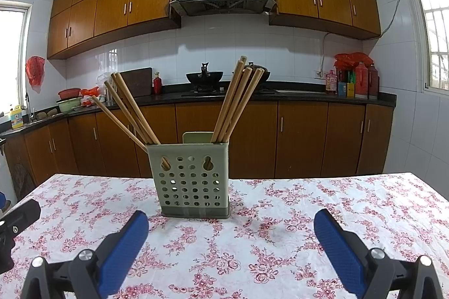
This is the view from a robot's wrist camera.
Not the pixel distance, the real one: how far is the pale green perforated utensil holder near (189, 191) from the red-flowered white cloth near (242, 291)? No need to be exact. approximately 19 centimeters
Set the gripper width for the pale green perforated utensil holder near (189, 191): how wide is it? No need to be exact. approximately 13 centimeters
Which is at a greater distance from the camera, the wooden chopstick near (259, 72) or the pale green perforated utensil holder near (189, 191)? the pale green perforated utensil holder
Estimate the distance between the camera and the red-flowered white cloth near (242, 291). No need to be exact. approximately 21 centimeters
